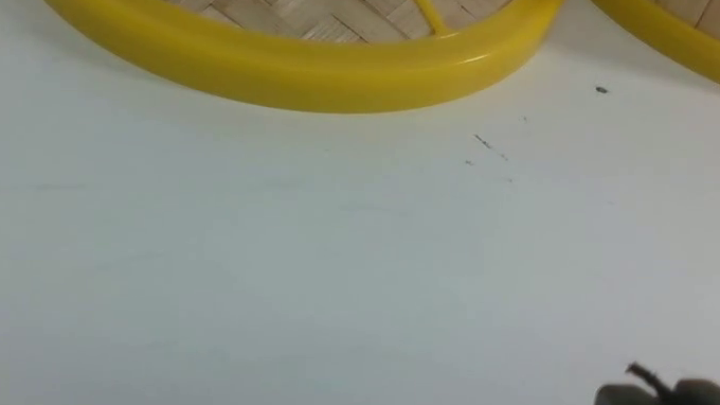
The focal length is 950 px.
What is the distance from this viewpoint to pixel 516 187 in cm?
30.6

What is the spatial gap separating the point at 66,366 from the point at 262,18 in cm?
13.4

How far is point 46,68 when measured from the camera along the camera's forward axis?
0.30m

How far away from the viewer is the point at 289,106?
307 mm

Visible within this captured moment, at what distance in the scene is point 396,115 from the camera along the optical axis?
0.32 meters

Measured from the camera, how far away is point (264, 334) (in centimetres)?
24.3

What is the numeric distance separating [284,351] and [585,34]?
7.94 inches

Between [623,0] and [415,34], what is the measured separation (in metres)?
0.11

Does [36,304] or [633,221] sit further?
[633,221]

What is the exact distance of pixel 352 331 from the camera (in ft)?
0.82

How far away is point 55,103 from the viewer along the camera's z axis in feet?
0.94

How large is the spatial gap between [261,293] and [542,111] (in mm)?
135

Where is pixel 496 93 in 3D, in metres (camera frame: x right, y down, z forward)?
(0.047, -0.038, 0.338)

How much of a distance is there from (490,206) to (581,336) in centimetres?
5.1

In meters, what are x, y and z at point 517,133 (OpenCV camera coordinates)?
(0.052, -0.023, 0.325)

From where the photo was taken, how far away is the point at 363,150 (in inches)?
11.88

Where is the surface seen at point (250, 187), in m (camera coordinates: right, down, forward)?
(-0.032, -0.005, 0.279)

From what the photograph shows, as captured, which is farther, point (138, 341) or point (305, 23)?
point (305, 23)

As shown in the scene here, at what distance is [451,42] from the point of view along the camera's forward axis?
32.3 centimetres

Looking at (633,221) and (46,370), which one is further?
(633,221)

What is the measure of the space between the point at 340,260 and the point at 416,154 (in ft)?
0.18
